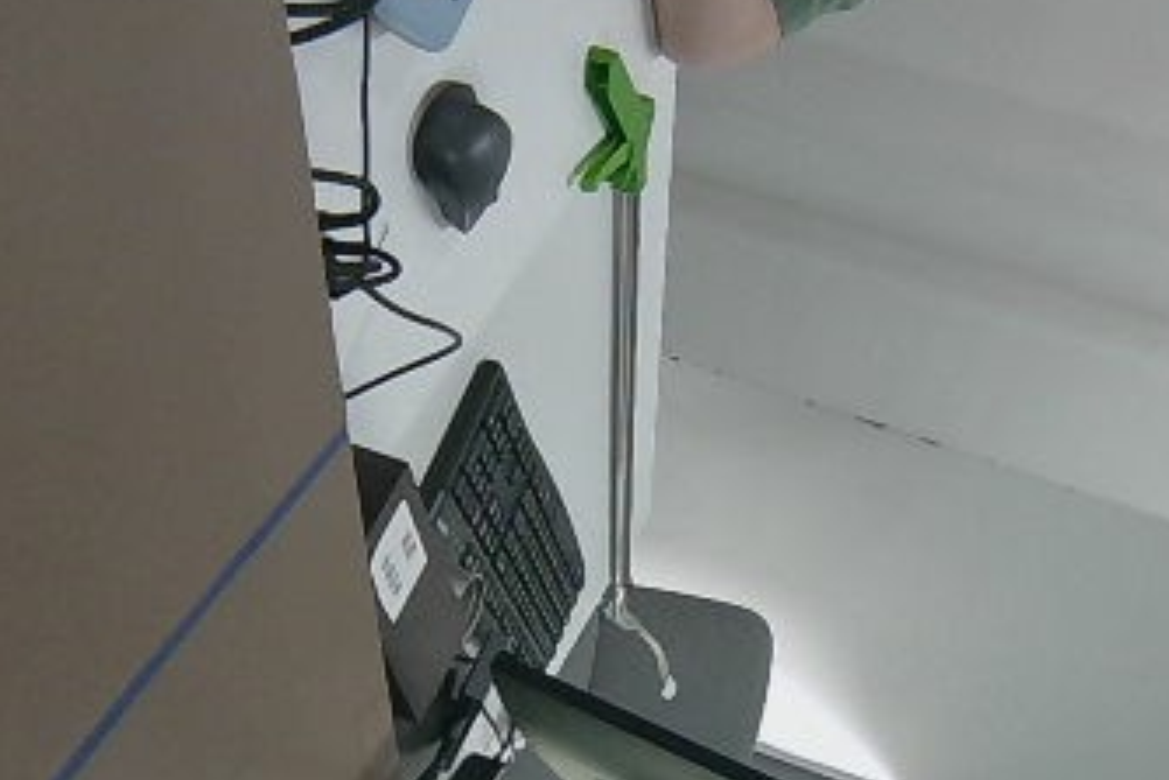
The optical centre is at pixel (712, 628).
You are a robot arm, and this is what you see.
The camera defines the axes x forward, y right, z down. What's the position of the mouse relative to it in centimetres? -> (97.2, -14.6, -28.9)
